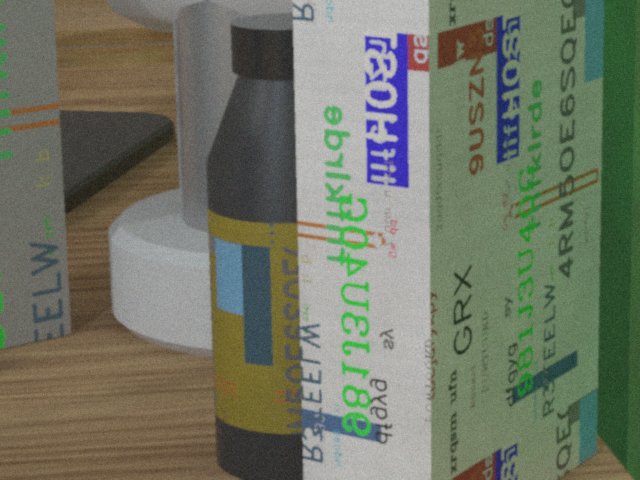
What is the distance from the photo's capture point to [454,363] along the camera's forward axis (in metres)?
0.50

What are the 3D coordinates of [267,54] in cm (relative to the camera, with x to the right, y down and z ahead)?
(-1.4, -4.9, 53.2)

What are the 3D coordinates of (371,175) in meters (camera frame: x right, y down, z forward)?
(0.012, -0.015, 0.483)

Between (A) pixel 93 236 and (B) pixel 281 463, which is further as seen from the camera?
(A) pixel 93 236

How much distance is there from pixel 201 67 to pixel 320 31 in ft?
0.63

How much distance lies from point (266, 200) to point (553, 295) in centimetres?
8.0

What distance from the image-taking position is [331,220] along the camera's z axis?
1.617ft

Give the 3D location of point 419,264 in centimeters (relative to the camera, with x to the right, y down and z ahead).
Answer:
(2.4, 0.6, 48.1)

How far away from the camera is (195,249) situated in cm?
66.2

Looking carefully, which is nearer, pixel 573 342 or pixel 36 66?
pixel 573 342

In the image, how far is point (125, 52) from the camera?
1421mm

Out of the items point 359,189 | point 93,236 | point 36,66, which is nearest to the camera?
point 359,189

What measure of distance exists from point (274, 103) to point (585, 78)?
0.08 meters

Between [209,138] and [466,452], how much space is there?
7.91 inches

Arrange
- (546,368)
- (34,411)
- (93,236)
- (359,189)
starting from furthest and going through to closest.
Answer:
1. (93,236)
2. (34,411)
3. (546,368)
4. (359,189)

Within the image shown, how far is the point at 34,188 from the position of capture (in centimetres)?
67.2

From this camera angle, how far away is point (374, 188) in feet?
1.59

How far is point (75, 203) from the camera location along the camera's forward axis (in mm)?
864

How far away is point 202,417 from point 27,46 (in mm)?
140

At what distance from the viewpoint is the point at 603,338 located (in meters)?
1.98

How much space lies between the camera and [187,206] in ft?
2.26

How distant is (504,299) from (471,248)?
0.02m

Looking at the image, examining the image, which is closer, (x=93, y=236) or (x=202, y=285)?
(x=202, y=285)
